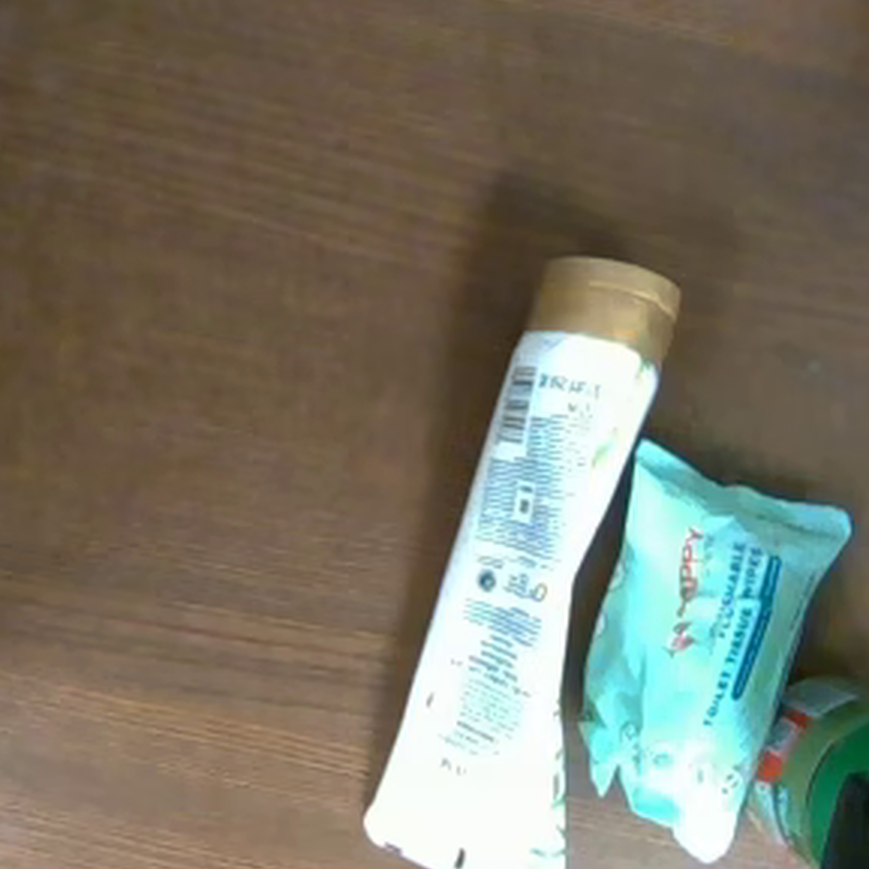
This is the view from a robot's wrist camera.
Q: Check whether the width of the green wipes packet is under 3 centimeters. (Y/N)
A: N
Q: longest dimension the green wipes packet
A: ~11.5 centimeters
